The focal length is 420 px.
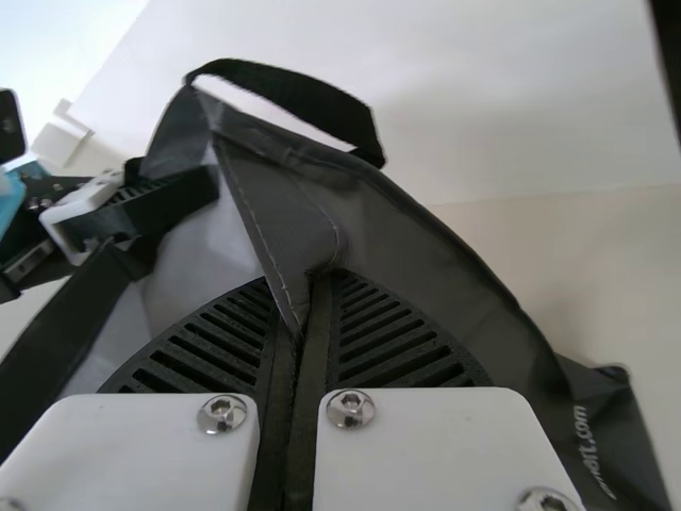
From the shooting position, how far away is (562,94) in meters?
0.339

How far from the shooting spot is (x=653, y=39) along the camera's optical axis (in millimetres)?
274

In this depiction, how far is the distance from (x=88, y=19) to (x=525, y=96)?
484 millimetres

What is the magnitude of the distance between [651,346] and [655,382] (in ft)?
0.096

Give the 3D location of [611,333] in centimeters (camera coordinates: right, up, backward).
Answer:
(23.9, -7.0, -36.6)

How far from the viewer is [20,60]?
61.8cm

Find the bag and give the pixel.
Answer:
(426, 266)

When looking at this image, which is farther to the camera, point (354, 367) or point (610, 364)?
point (610, 364)

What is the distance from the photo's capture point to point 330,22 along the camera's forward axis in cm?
35.6

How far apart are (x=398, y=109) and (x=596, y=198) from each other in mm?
225

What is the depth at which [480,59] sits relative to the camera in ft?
1.101

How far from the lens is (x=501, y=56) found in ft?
1.074

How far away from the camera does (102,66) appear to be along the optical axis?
0.553 m

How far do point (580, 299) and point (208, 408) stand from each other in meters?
0.415

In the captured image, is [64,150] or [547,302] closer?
[547,302]

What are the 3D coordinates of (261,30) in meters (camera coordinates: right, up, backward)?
(-0.076, 0.213, -0.393)

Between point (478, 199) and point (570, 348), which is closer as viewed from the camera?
point (570, 348)

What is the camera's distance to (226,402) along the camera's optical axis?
0.220ft
